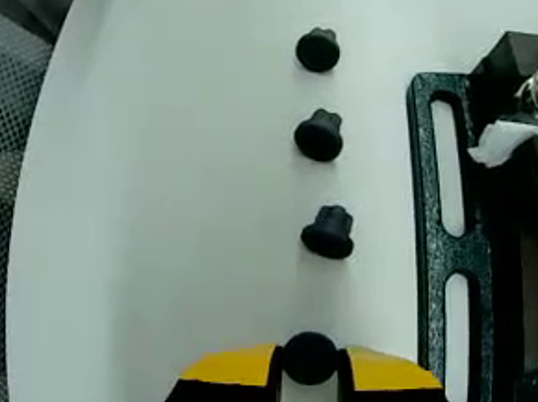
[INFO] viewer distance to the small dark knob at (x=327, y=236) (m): 0.132
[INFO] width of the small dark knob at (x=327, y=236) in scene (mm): 16
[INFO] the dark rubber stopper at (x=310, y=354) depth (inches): 4.7
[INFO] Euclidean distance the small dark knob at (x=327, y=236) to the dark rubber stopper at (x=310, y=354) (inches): 1.6
